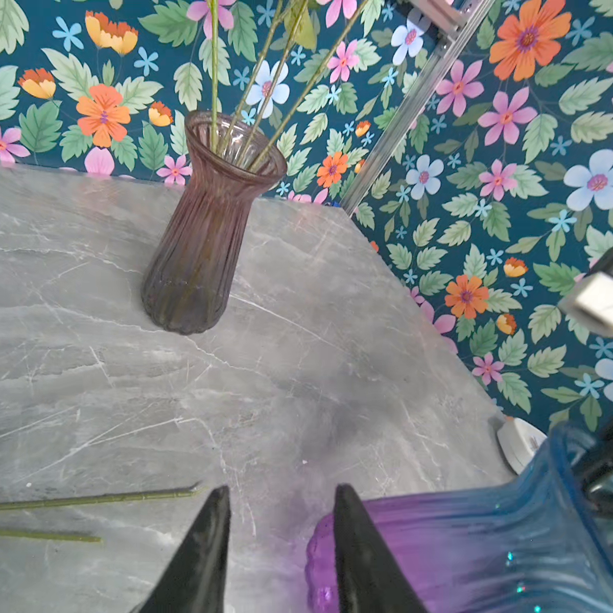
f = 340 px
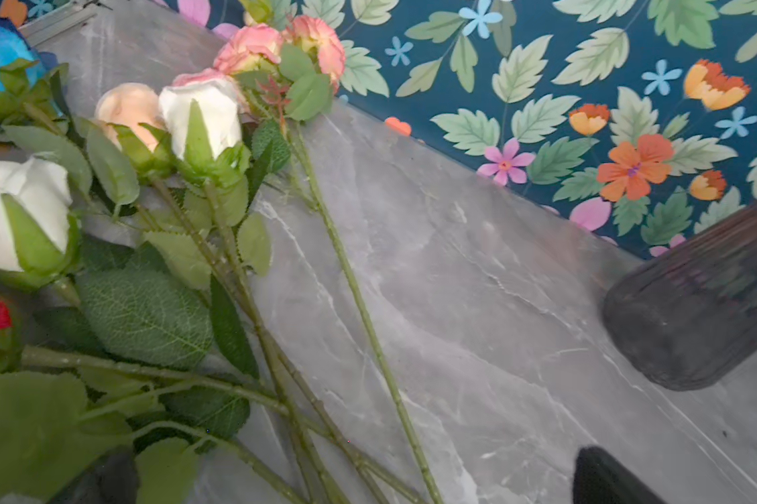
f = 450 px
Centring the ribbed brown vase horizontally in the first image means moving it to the right.
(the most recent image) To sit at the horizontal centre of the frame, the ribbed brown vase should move left.
